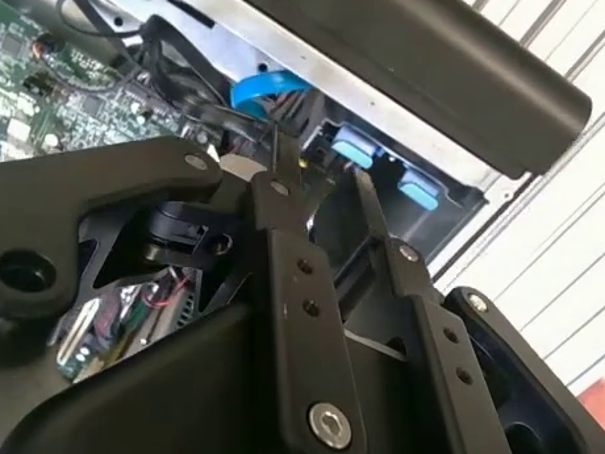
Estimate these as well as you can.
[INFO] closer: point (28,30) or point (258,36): point (258,36)
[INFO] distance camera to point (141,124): 340mm
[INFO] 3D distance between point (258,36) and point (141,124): 198mm
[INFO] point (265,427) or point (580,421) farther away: point (580,421)
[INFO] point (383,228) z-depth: 132mm
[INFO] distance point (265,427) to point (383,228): 74mm
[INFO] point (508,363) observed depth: 106mm
